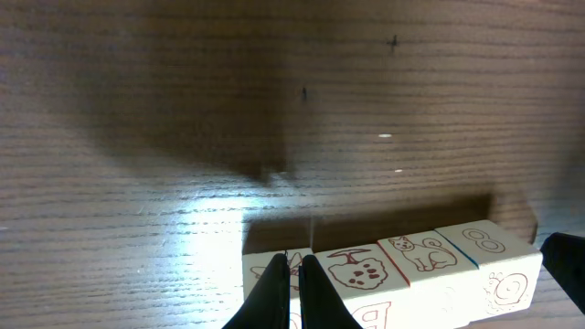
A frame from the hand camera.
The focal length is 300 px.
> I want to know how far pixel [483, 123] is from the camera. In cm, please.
12.9 centimetres
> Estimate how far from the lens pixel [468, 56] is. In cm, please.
11.8 centimetres
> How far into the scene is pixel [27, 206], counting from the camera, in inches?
4.1 inches
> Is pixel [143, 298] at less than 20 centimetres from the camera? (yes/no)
yes
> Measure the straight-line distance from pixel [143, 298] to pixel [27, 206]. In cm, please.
5.6 centimetres
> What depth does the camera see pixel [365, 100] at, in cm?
11.5 centimetres
